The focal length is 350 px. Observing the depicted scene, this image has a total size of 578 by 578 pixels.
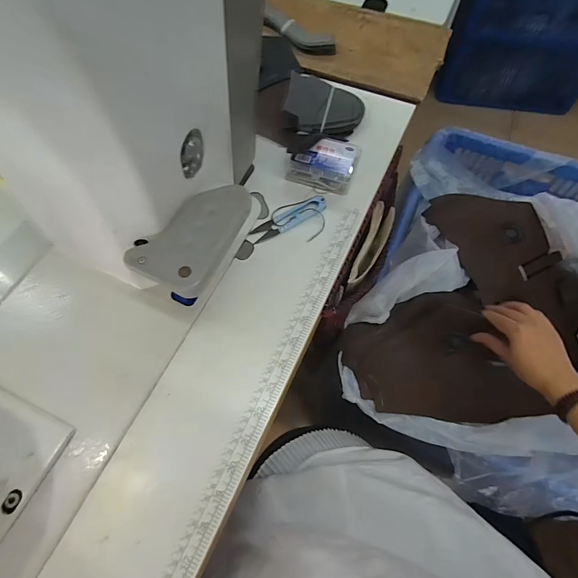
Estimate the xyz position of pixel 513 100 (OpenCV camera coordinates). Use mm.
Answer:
(914, -768, 1436)

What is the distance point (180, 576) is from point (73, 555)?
0.297ft

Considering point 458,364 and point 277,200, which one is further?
point 458,364

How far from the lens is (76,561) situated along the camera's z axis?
11.35 inches

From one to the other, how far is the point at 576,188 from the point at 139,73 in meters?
0.94

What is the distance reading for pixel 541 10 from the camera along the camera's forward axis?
3.823 feet

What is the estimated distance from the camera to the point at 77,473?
0.31 meters

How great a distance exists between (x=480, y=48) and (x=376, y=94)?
1074 millimetres

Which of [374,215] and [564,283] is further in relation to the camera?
[564,283]

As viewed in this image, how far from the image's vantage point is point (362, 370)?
511mm

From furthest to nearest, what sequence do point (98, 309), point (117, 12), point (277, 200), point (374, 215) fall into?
point (117, 12)
point (374, 215)
point (277, 200)
point (98, 309)

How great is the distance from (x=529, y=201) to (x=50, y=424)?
72.7 centimetres

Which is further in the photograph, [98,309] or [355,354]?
[355,354]

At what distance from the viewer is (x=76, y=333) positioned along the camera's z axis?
0.36m

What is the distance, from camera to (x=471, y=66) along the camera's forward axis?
128.0cm

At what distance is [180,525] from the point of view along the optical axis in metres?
0.30

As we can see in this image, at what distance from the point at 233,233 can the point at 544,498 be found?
0.51 meters

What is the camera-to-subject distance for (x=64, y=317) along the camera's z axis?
0.36 metres

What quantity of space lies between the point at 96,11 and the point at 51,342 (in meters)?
0.67

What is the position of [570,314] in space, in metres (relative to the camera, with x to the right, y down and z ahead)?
(0.463, 0.042, 0.579)

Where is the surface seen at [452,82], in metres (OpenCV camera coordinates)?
(0.616, -0.777, 1.328)

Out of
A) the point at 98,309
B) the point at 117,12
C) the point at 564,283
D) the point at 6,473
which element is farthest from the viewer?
the point at 117,12

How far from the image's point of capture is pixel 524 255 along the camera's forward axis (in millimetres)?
573
